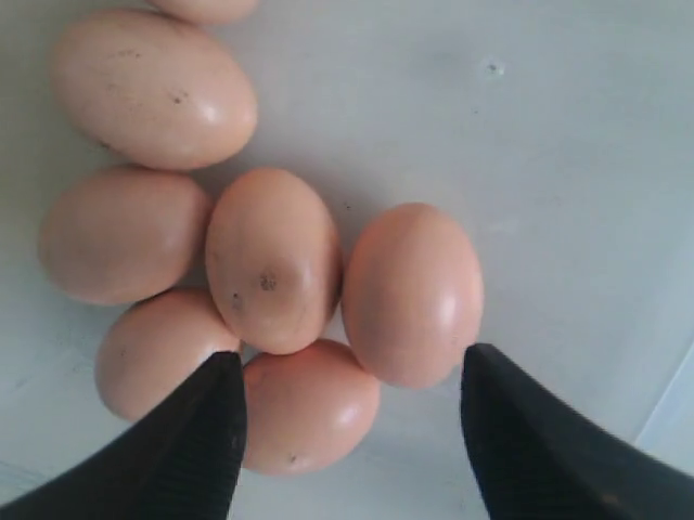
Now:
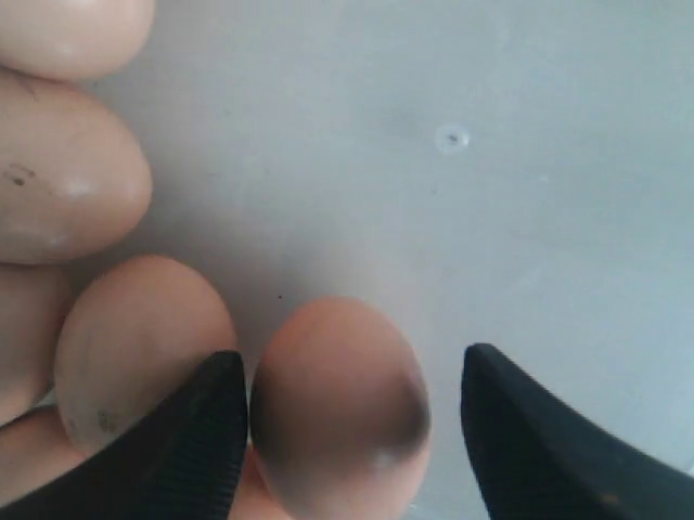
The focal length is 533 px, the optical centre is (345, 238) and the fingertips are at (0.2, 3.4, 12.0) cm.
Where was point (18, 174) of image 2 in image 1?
[177, 95]
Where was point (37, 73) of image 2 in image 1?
[184, 15]
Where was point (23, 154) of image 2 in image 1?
[179, 79]
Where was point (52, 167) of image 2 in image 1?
[198, 91]
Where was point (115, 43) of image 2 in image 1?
[235, 2]
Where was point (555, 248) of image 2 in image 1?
[574, 161]
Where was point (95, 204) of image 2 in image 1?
[224, 123]
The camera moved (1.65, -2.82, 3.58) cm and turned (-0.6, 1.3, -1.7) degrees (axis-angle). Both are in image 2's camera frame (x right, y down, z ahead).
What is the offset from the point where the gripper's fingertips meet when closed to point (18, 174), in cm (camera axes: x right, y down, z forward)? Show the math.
Same point in image 1: (177, 95)
Lens distortion: small
Corrected for the turn = (177, 95) rotated by (0.6, -1.3, 1.7) degrees = (168, 83)
Shift in x = 168 - 18 = 150 px
Pixels from centre = 168 - 345 = -177 px
Depth = (focal length * move right - pixels from centre * move ahead) / shift = (533 * 1.65 - (-177) * 3.58) / 150 = (879.45 - (-633.66)) / 150 = 1513.11 / 150 = 10.1 cm
Right of the camera = (x - centre x) * depth / focal length = (18 - 345) * 10.1 / 533 = -6.2 cm
Down from the camera = (y - centre y) * depth / focal length = (174 - 238) * 10.1 / 533 = -1.2 cm
Offset = (right, down, depth) - fingertips = (-6.2, -1.2, 10.1) - (0.2, 3.4, 12.0) = (-6.4, -4.6, -1.9) cm
Would closing now pinch that exact spot? no
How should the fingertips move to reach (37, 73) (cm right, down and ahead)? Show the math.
Same point in image 1: (184, 15)
Lens distortion: small
Corrected for the turn = (184, 15) rotated by (0.6, -1.3, 1.7) degrees = (177, 2)
Shift in x = 177 - 37 = 140 px
Pixels from centre = 177 - 345 = -168 px
Depth = (focal length * move right - pixels from centre * move ahead) / shift = (533 * 1.65 - (-168) * 3.58) / 140 = (879.45 - (-601.44)) / 140 = 1480.89 / 140 = 10.6 cm
Right of the camera = (x - centre x) * depth / focal length = (37 - 345) * 10.6 / 533 = -6.1 cm
Down from the camera = (y - centre y) * depth / focal length = (73 - 238) * 10.6 / 533 = -3.3 cm
Offset = (right, down, depth) - fingertips = (-6.1, -3.3, 10.6) - (0.2, 3.4, 12.0) = (-6.3, -6.7, -1.4) cm
Would closing now pinch that exact spot? no
